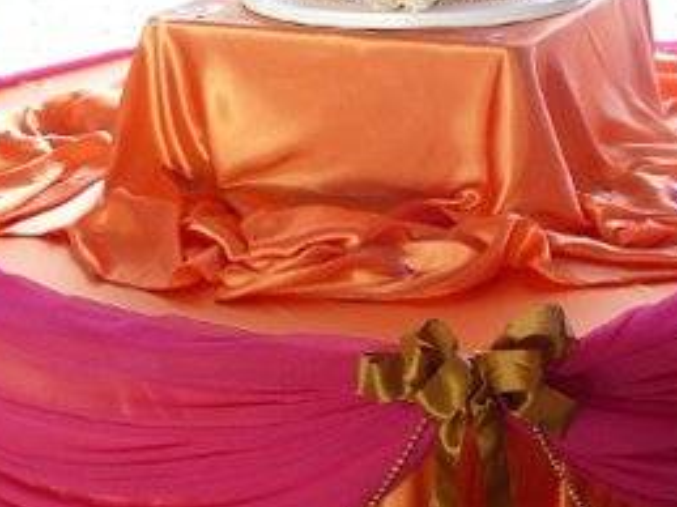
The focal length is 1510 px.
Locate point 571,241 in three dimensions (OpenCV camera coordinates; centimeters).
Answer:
(25, -1, 164)

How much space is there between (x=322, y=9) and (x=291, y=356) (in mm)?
564

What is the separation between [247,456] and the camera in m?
1.41

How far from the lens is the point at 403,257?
1.61 m

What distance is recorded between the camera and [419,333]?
1.30 meters

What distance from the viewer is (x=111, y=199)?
175cm

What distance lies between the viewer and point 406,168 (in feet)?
5.78

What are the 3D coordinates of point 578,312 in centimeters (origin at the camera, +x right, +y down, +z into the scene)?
(24, 6, 150)

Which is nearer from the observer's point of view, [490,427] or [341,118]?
[490,427]

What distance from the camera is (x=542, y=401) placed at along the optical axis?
130cm

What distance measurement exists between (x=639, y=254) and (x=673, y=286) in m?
0.07

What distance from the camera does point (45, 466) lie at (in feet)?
4.91

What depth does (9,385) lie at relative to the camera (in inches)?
58.7

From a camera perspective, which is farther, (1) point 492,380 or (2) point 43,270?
(2) point 43,270

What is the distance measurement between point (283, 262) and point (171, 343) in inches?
8.5

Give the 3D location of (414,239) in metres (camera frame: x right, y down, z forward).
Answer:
(0.08, -0.02, 1.65)

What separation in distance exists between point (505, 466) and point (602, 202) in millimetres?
508

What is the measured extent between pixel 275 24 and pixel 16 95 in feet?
2.23

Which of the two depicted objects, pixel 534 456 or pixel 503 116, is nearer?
pixel 534 456

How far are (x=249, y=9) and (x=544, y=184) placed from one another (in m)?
0.44

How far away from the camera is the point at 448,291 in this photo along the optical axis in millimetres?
1544
